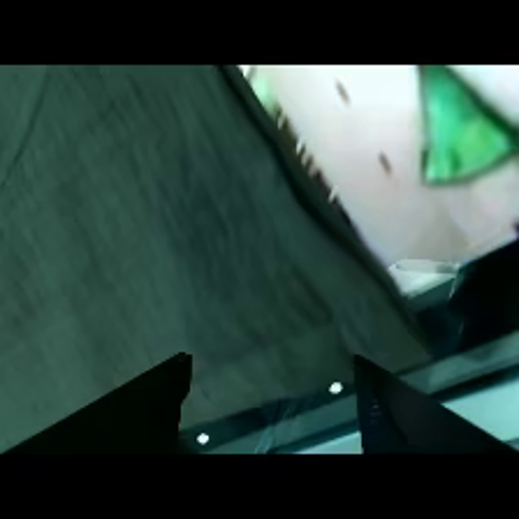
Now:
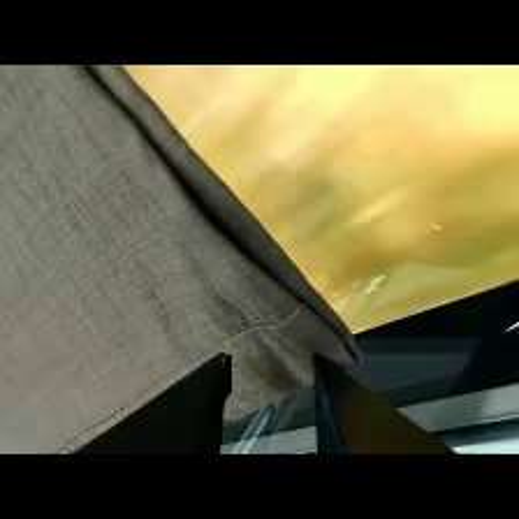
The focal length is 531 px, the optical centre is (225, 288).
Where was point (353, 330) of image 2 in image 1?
moved
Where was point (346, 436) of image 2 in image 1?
on the gripper
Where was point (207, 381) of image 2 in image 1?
on the gripper
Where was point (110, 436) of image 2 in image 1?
on the gripper
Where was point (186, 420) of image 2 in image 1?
on the gripper
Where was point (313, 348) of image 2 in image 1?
moved
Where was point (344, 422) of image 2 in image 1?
on the gripper
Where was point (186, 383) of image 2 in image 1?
on the gripper
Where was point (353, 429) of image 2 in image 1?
on the gripper
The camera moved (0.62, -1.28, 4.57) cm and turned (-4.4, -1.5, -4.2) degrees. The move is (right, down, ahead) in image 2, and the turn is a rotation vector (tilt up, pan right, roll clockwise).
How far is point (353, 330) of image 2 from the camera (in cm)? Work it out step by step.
Same point in image 1: it moved, so can't triangulate
Depth by eye: about 18.3 cm
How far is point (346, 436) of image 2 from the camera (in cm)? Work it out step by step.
Same point in image 1: it moves with the camera, so can't triangulate
Depth by eye: about 12.1 cm
